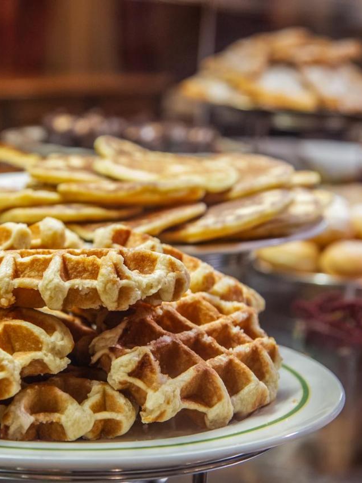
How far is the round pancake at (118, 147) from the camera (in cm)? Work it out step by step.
Edge pixels: (94, 149), (149, 150)
Actual span ~ 5.6 cm
Span in the image = sqrt((149 - 94)**2 + (150 - 149)**2) = 55 px
Focal length ~ 1710 px
Distance = focal length * actual span / span in the image = 1710 * 5.6 / 55 = 174.1 cm
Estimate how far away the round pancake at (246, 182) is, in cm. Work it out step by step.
Edge pixels: (206, 197), (290, 181)
Actual span ~ 8.4 cm
Span in the image = sqrt((290 - 206)**2 + (197 - 181)**2) = 86 px
Distance = focal length * actual span / span in the image = 1710 * 8.4 / 86 = 167.0 cm
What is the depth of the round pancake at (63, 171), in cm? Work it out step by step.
Edge pixels: (26, 168), (109, 179)
Actual span ~ 7.8 cm
Span in the image = sqrt((109 - 26)**2 + (179 - 168)**2) = 84 px
Distance = focal length * actual span / span in the image = 1710 * 7.8 / 84 = 158.8 cm
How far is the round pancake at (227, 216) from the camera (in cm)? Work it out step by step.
Edge pixels: (160, 235), (295, 197)
Actual span ~ 12.8 cm
Span in the image = sqrt((295 - 160)**2 + (235 - 197)**2) = 140 px
Distance = focal length * actual span / span in the image = 1710 * 12.8 / 140 = 156.3 cm
